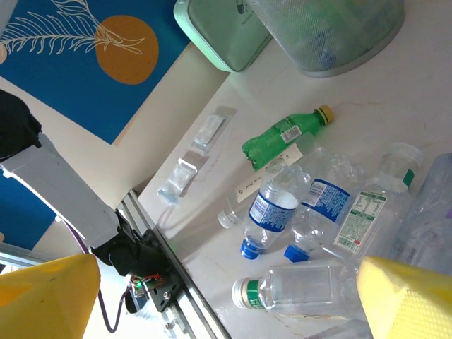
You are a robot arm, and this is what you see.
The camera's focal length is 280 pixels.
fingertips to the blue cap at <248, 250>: 13.3 inches
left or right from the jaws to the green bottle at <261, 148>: right
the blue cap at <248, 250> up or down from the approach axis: down
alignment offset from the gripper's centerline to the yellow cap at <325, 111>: right by 6.4 inches, down by 1.9 inches
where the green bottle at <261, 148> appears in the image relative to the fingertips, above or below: above
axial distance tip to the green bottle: 14.3 inches
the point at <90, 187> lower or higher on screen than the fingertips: higher
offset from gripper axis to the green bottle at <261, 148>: right by 2.2 inches, down by 4.1 inches
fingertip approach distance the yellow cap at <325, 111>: 15.3 inches
